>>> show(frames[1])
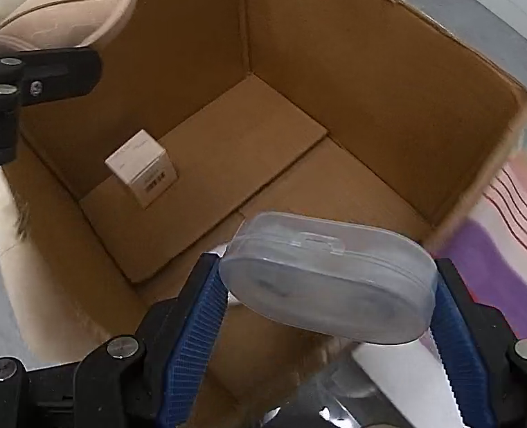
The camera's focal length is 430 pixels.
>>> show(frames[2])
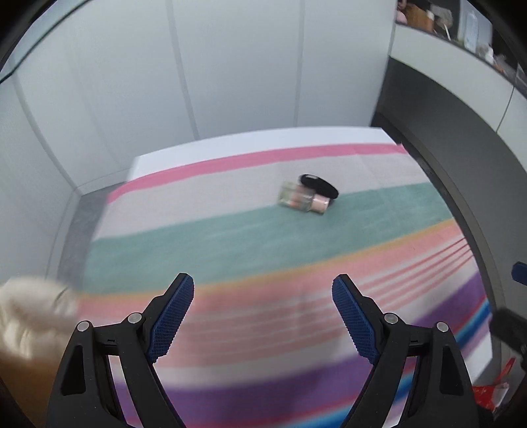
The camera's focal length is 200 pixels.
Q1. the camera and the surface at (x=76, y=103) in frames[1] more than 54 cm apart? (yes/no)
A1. No

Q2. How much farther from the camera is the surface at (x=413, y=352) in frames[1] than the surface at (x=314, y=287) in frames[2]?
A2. 12.4 cm

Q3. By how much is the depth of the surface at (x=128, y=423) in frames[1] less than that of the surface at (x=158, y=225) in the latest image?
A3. 18.7 cm

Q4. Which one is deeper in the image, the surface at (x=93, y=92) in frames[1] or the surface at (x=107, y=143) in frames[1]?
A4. The surface at (x=107, y=143) in frames[1]

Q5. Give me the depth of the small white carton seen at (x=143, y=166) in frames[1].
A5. 39.8 cm

